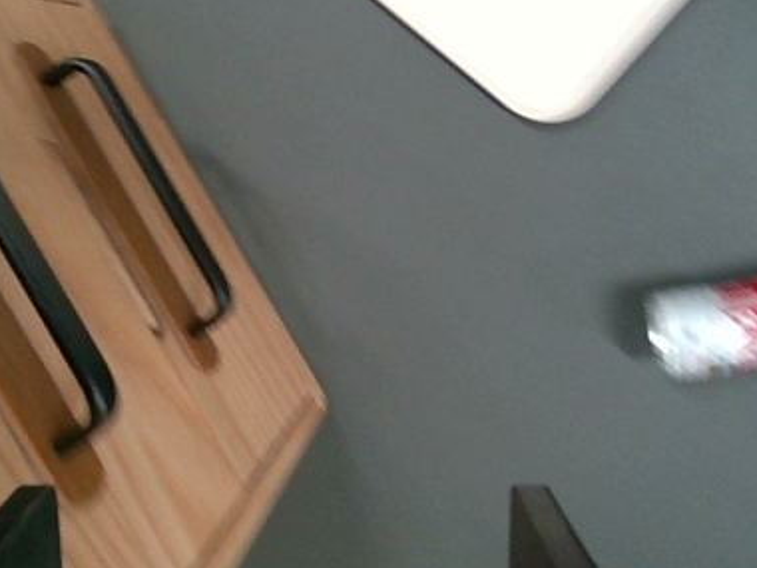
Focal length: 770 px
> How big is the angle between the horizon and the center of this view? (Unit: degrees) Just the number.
73
